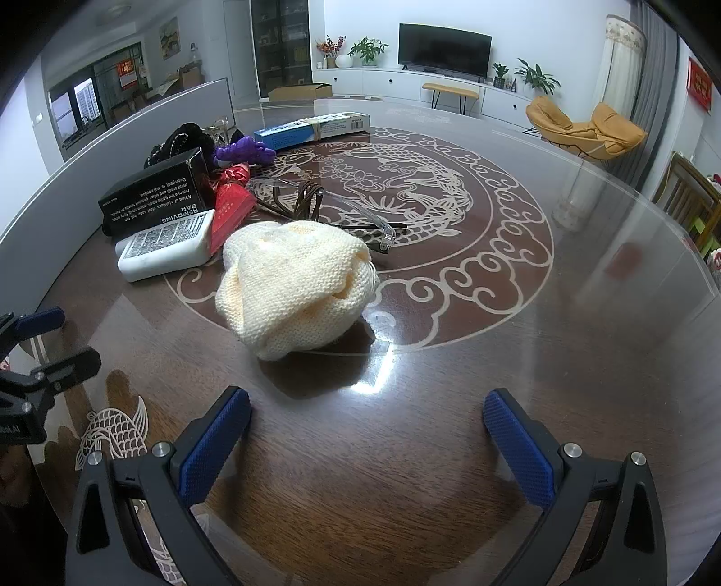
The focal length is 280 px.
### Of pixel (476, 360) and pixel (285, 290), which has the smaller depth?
pixel (285, 290)

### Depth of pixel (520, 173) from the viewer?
10.2 inches

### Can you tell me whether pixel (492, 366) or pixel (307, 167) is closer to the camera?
pixel (492, 366)

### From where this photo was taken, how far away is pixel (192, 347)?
5.1 inches

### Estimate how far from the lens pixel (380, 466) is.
3.9 inches

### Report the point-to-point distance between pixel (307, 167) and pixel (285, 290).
8.1 inches

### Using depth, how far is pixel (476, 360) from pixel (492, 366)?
0.4 inches

